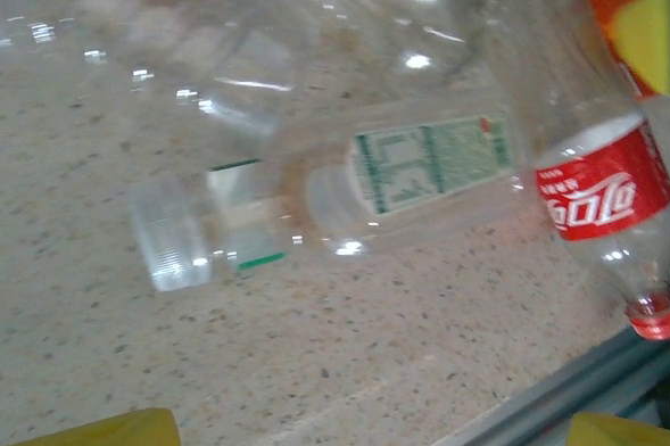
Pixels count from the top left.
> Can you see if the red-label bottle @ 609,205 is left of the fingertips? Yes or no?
no
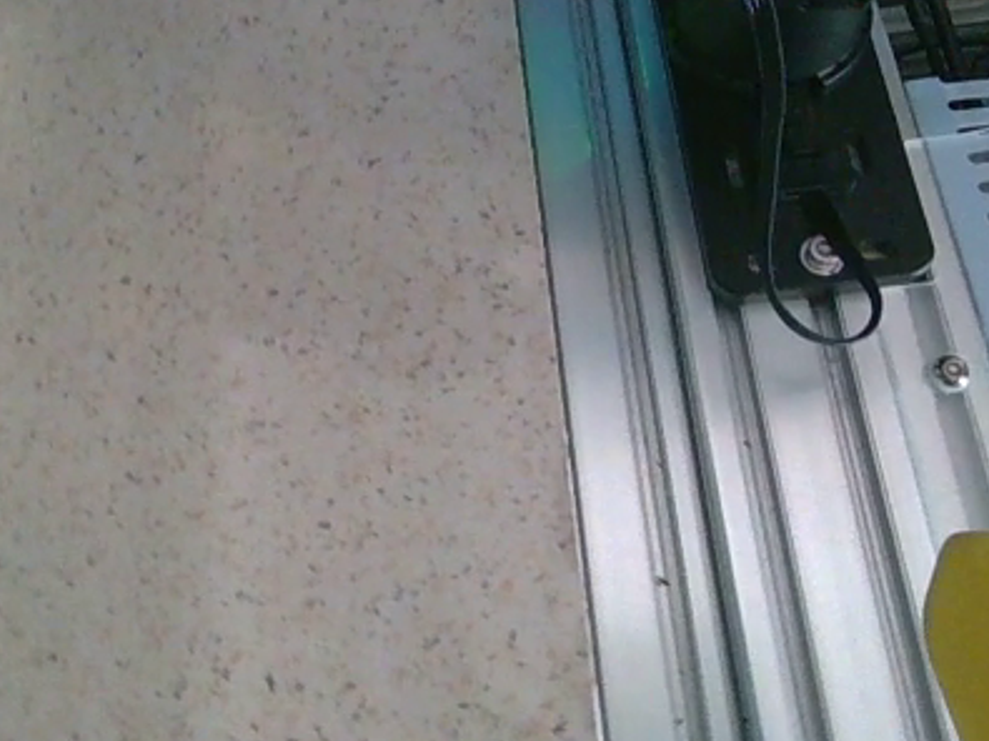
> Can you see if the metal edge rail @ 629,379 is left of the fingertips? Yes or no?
no
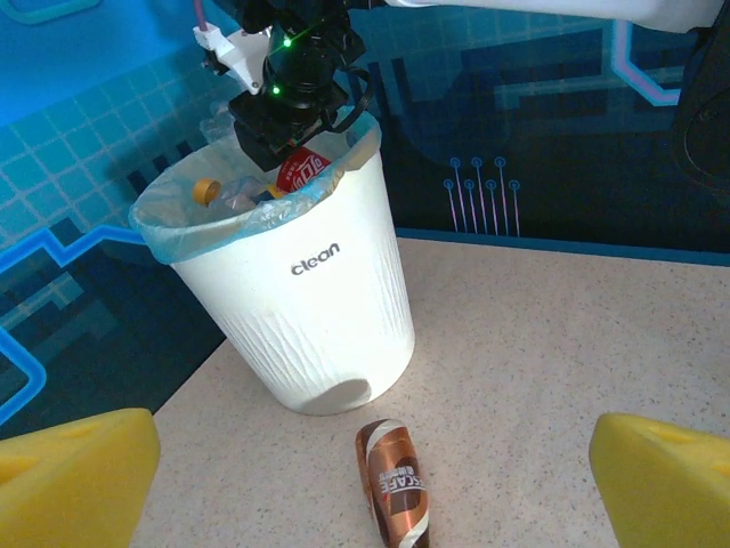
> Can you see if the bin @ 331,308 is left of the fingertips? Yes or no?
yes
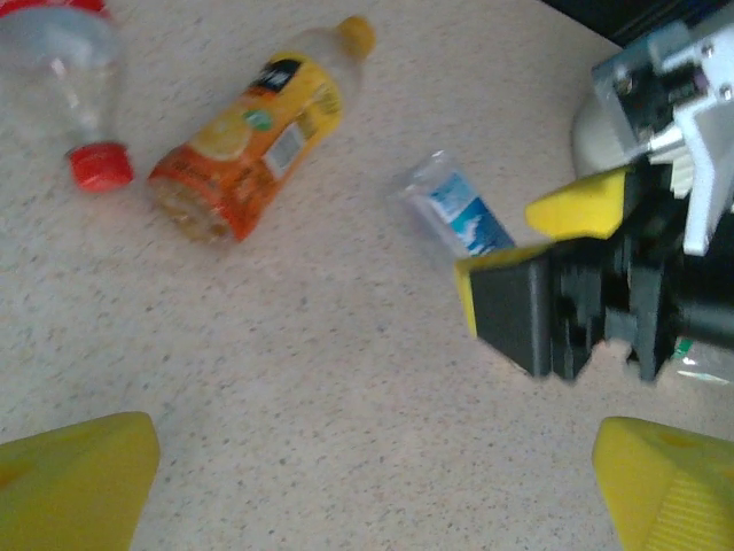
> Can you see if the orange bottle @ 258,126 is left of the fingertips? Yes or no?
yes
